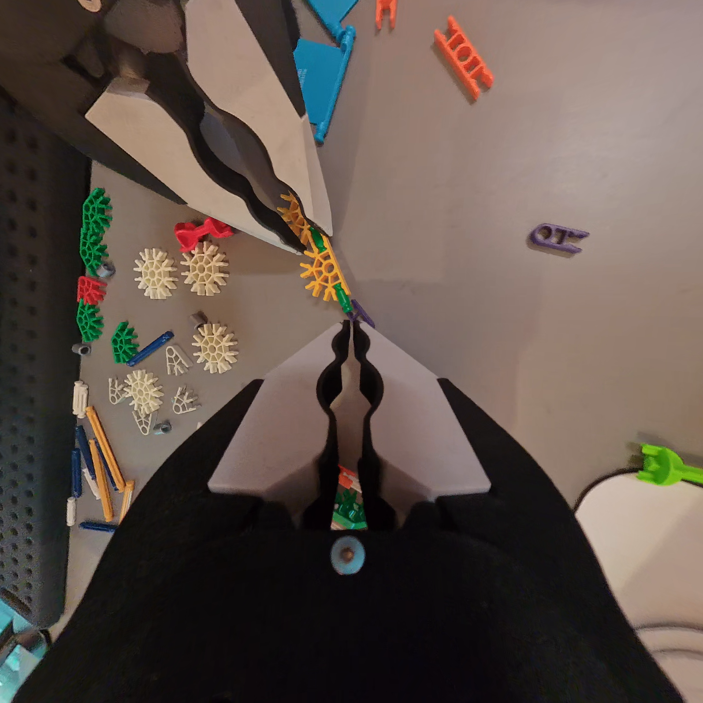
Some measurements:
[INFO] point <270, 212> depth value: 159 millimeters.
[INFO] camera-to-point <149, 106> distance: 105 millimeters.
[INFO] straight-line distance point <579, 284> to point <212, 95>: 182 millimeters.
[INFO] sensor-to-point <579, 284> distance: 152 millimeters.
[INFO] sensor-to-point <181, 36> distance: 103 millimeters.
